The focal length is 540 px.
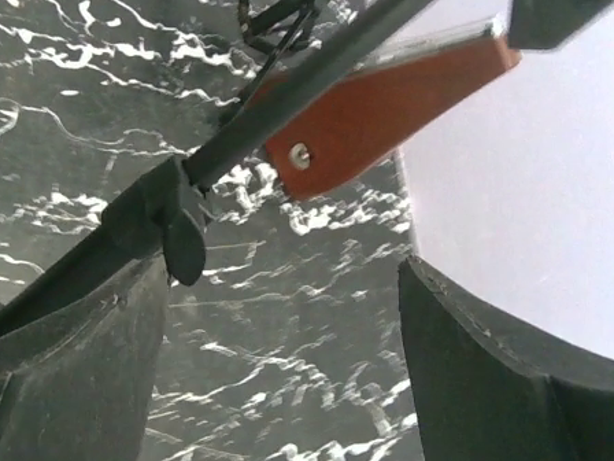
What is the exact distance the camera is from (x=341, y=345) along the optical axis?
1.551ft

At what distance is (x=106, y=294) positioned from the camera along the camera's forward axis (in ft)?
0.36

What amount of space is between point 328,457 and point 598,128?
0.40 meters

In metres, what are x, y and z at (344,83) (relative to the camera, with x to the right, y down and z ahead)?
(0.028, -0.110, 0.396)

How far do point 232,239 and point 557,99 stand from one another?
1.217 ft

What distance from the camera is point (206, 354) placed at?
0.36 m

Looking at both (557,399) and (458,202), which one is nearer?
(557,399)

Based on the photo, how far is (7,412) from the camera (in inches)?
2.49

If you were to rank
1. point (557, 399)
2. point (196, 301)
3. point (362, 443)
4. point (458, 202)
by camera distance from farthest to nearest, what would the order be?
point (458, 202), point (362, 443), point (196, 301), point (557, 399)

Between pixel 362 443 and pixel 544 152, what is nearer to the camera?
pixel 362 443

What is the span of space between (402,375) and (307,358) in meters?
0.13

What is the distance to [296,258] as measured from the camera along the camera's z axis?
0.45m

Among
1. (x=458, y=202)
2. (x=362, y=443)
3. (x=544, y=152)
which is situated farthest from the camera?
(x=458, y=202)

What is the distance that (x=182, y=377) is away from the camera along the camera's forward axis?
0.34m

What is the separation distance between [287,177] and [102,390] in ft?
1.18

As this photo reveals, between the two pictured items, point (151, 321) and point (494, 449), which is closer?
point (494, 449)

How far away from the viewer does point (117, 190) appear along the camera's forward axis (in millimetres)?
327

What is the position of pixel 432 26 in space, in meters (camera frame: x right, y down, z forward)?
(0.148, -0.241, 0.627)

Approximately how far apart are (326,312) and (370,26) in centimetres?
33.4

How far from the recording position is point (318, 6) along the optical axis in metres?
0.39

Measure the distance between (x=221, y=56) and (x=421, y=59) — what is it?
0.16 meters

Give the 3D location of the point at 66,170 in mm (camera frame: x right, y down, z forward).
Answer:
(-139, -34, 303)

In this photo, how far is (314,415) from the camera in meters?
0.43
